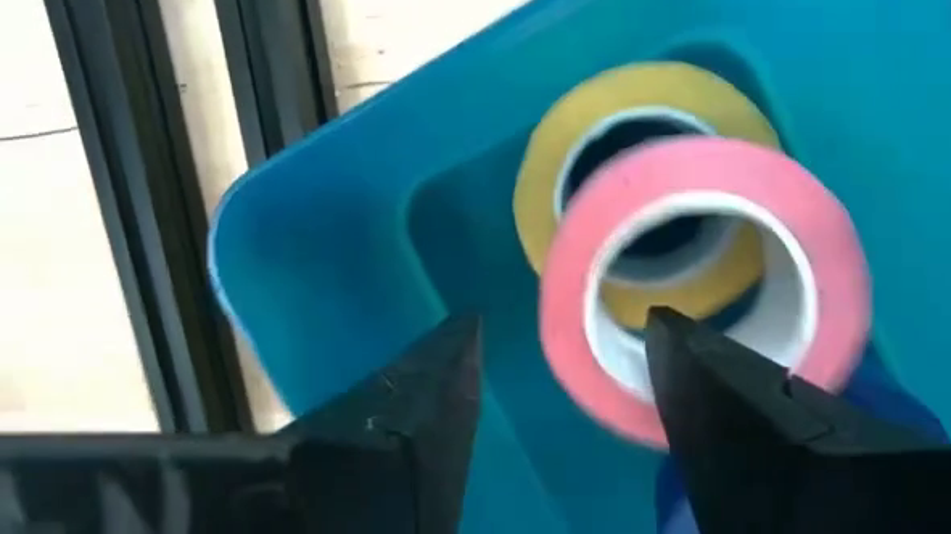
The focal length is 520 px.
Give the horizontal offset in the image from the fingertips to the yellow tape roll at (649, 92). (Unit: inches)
right 0.7 inches
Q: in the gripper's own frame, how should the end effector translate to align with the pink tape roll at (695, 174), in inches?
right 0.8 inches and up 1.4 inches
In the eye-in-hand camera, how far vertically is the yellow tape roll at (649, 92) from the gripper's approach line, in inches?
up 1.9 inches
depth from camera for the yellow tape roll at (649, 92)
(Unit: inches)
4.5 inches
